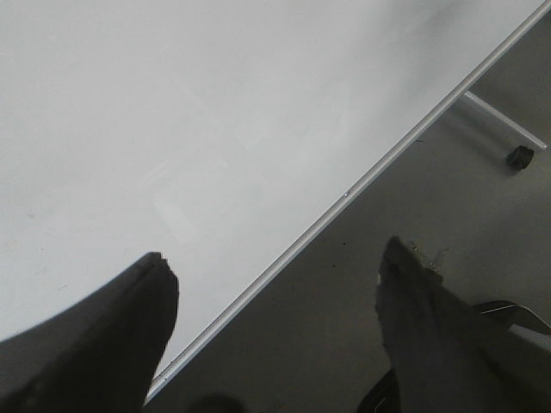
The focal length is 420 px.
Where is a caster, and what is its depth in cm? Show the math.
Location: (518, 155)
Opposite edges: (513, 150), (528, 165)
Apparent size = √((528 − 513)² + (165 − 150)²) = 21 px
Actual size ≈ 5.8 cm
Distance from the camera = focal length × actual size ÷ apparent size = 420 × 5.8 ÷ 21 = 116.0 cm
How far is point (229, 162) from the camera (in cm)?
39.2
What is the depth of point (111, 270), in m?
0.367
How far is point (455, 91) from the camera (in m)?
0.522
